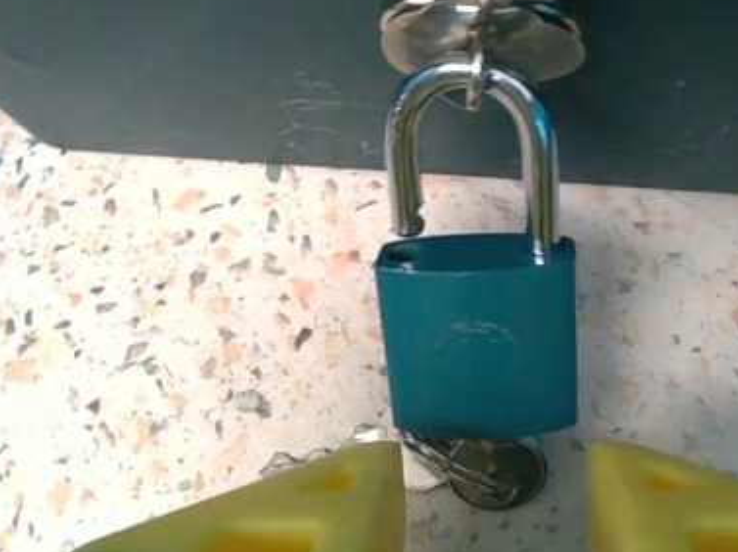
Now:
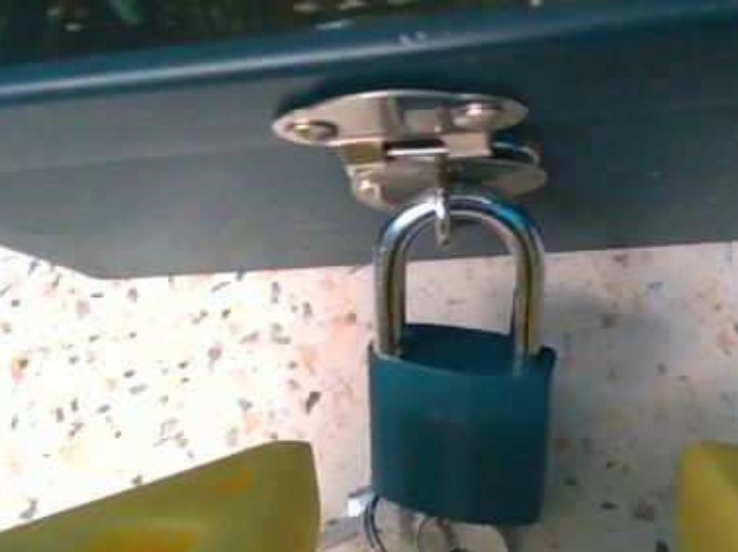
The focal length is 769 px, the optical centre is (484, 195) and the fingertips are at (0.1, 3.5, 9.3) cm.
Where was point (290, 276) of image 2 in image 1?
[291, 205]
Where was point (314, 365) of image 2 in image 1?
[308, 300]
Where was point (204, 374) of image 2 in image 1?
[183, 298]
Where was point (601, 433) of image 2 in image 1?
[612, 398]
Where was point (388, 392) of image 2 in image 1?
[400, 305]
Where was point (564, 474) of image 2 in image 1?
[571, 437]
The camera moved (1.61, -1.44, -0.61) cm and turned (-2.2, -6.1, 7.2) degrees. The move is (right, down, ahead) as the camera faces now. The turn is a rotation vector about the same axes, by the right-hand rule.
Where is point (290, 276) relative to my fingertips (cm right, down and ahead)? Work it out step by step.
Same point in image 1: (291, 205)
Lens distortion: small
Without the rotation = (291, 205) rotated by (2.2, 6.1, -7.2) degrees = (377, 194)
Shift in x = 377 - 290 = 87 px
Pixels from centre = 377 - 484 = -107 px
Depth = (focal length × move right - pixels from centre × move ahead) / shift = (769 × 1.61 - (-107) × (-0.61)) / 87 = (1238.09 - 65.27) / 87 = 1172.82 / 87 = 13.5 cm
Right of the camera = (x - centre x) × depth / focal length = (290 - 484) × 13.5 / 769 = -3.4 cm
Down from the camera = (y - centre y) × depth / focal length = (276 - 195) × 13.5 / 769 = 1.4 cm
From the fingertips = (right, down, depth) - fingertips = (-3.4, 1.4, 13.5) - (0.1, 3.5, 9.3) = (-3.5, -2.1, 4.2) cm
If I closed now, would that point be between the fingertips? no
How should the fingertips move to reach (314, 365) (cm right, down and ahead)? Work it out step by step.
Same point in image 1: (308, 300)
Lens distortion: small
Without the rotation = (308, 300) rotated by (2.2, 6.1, -7.2) degrees = (405, 284)
Shift in x = 405 - 314 = 91 px
Pixels from centre = 405 - 484 = -79 px
Depth = (focal length × move right - pixels from centre × move ahead) / shift = (769 × 1.61 - (-79) × (-0.61)) / 91 = (1238.09 - 48.19) / 91 = 1189.9 / 91 = 13.1 cm
Right of the camera = (x - centre x) × depth / focal length = (314 - 484) × 13.1 / 769 = -2.9 cm
Down from the camera = (y - centre y) × depth / focal length = (365 - 195) × 13.1 / 769 = 2.9 cm
From the fingertips = (right, down, depth) - fingertips = (-2.9, 2.9, 13.1) - (0.1, 3.5, 9.3) = (-3.0, -0.6, 3.8) cm
If I closed now, would that point be between the fingertips? no
